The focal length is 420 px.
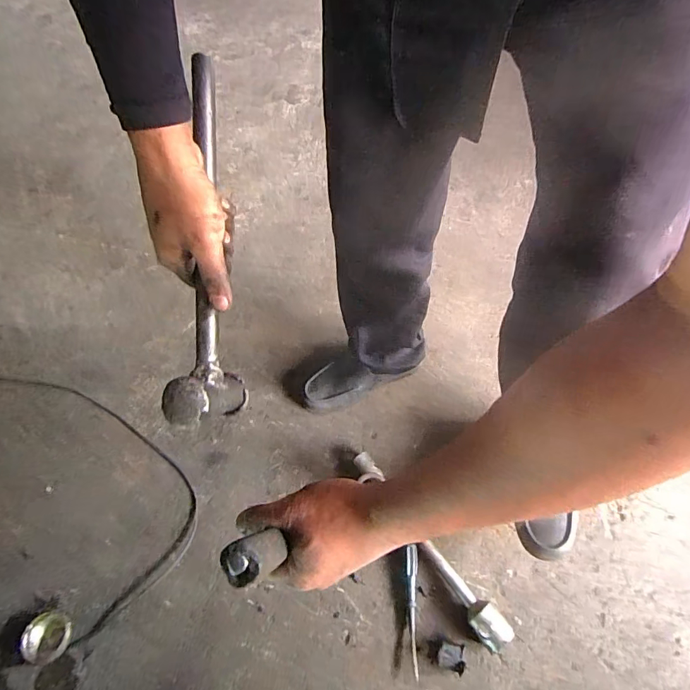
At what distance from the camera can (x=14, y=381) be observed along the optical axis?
1.032 meters

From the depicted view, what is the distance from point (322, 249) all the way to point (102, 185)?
2.811 feet

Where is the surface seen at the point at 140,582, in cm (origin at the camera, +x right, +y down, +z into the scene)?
(-39.0, 45.4, 79.4)

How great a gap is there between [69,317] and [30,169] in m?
0.773

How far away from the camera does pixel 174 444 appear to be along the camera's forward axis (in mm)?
922

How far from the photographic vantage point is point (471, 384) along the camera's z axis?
38.86 inches

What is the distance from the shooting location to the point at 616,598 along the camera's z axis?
755 mm

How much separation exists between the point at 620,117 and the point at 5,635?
1.183 m

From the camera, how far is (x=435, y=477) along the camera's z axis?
0.288 metres

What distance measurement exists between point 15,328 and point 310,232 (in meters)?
0.824

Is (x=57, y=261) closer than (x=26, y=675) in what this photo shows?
No

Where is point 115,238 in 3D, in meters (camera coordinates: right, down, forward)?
(-0.709, -0.327, 1.311)

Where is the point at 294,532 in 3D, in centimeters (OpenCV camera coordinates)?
(-4.1, 15.1, 33.6)

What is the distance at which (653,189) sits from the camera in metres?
0.364

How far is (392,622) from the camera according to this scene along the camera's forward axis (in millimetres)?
744

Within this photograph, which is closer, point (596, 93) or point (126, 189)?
point (596, 93)

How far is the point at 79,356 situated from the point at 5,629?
57.6 cm

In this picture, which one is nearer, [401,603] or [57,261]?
[401,603]

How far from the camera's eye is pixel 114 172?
4.933 feet

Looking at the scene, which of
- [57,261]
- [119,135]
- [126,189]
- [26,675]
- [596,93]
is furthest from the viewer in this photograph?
[119,135]

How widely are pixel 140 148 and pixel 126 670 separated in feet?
2.734

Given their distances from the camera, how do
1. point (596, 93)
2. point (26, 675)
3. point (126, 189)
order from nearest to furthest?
point (596, 93)
point (26, 675)
point (126, 189)

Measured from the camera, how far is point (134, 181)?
1.502 metres
